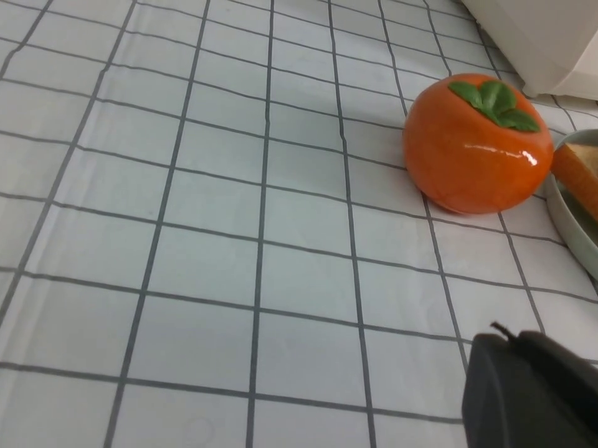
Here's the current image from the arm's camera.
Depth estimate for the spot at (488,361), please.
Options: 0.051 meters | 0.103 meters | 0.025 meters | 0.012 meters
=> 0.103 meters
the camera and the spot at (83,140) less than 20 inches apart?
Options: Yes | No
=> Yes
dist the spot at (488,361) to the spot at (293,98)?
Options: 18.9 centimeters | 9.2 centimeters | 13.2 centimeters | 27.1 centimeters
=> 27.1 centimeters
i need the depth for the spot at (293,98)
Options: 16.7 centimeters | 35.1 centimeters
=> 35.1 centimeters
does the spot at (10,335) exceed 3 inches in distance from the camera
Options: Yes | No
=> Yes
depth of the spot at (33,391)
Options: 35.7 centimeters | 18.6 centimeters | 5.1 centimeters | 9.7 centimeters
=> 18.6 centimeters
